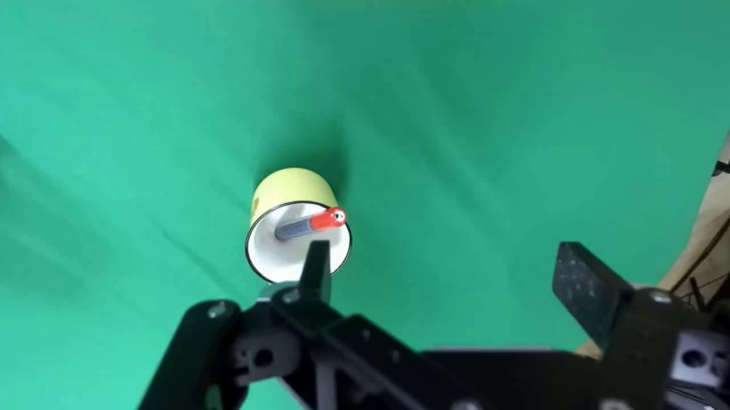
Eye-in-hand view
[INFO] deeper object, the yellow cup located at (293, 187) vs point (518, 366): the yellow cup located at (293, 187)
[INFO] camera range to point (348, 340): 90 mm
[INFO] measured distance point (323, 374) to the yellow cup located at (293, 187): 298 mm
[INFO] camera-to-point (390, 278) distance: 537 mm
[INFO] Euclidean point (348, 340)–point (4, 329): 549 mm
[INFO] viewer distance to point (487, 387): 85 mm
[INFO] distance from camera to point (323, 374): 96 mm
